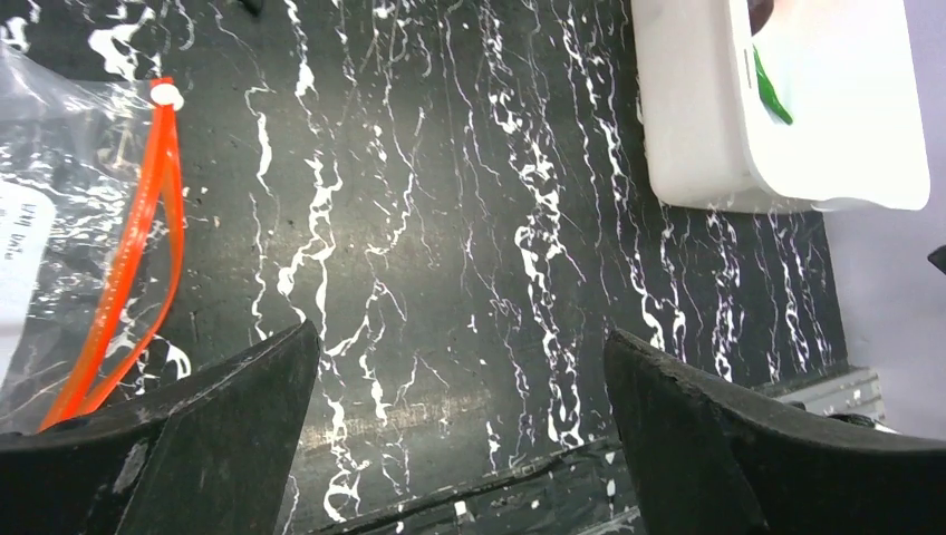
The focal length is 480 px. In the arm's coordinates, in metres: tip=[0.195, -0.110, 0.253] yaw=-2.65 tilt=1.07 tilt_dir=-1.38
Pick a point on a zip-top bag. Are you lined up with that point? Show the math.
Zip-top bag: pixel (89, 134)
Spot straight below the gripper: (313, 331)
Offset right in the image ~ -0.148 m
Offset up in the image ~ 0.129 m
Image right, in the arm's axes = (cos(yaw), sin(yaw)) = (cos(-2.65), sin(-2.65)) = (-0.882, -0.472)
Image up, in the arm's axes = (-sin(yaw), cos(yaw)) = (0.472, -0.882)
Move = offset right * image right + offset up * image up = -0.148 * (-0.882, -0.472) + 0.129 * (0.472, -0.882) = (0.191, -0.044) m
New position = tip + move = (0.195, -0.110) + (0.191, -0.044) = (0.386, -0.154) m
Length of the move = sqrt(0.191**2 + (-0.044)**2) = 0.196 m
Lined up (within 0.02 m)? 0.196 >= 0.02, so no
